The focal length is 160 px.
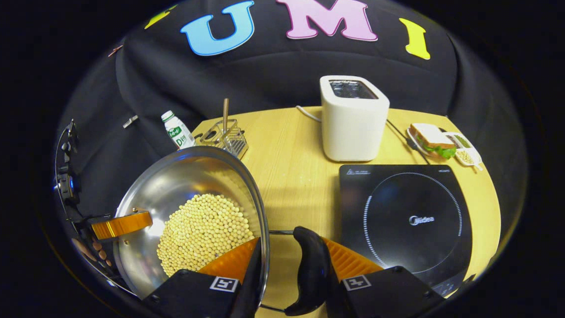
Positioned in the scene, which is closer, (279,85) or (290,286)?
(290,286)

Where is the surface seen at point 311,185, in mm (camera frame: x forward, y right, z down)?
(310, 58, 60)

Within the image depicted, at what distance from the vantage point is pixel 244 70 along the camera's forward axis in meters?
0.543

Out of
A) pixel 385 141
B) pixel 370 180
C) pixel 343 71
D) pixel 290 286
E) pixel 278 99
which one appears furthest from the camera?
pixel 278 99

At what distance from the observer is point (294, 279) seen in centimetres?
17.2

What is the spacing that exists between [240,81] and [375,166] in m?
0.618

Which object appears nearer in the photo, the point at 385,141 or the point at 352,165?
the point at 352,165

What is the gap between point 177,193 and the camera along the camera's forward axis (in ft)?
0.656

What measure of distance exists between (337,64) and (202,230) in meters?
0.698

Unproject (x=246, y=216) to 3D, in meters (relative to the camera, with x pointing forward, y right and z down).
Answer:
(0.172, -0.043, 0.075)

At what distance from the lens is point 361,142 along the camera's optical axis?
0.927 ft

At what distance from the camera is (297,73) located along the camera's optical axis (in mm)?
551

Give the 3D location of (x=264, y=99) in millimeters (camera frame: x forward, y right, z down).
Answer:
(652, -80, -297)

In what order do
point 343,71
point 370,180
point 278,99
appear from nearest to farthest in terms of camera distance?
point 370,180, point 343,71, point 278,99

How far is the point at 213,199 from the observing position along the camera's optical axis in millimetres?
198

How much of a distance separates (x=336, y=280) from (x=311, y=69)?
0.677m

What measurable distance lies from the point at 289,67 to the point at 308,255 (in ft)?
2.156

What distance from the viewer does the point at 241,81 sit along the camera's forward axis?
1.916 feet

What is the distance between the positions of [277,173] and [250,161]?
0.090 meters

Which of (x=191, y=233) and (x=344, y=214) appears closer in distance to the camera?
(x=191, y=233)

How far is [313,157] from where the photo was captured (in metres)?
0.369

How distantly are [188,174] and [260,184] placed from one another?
6.75 inches

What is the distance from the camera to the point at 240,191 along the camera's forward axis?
174mm
